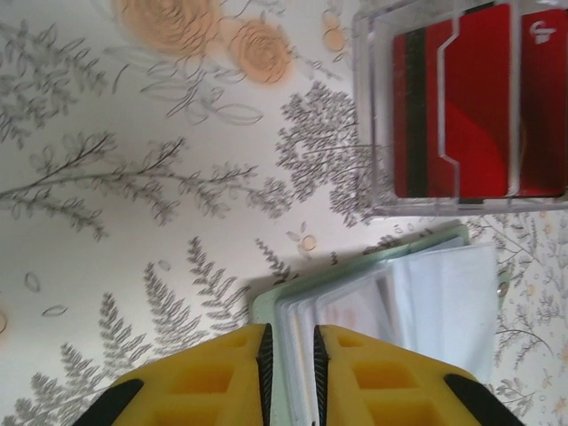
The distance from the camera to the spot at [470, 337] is 233mm.
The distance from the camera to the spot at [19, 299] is 114mm.
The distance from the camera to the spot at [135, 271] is 131mm.
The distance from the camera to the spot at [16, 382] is 114mm.
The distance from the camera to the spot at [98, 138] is 123mm.
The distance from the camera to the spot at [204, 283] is 145mm.
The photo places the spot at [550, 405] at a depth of 300mm.
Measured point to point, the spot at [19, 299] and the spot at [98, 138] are 60mm apart.
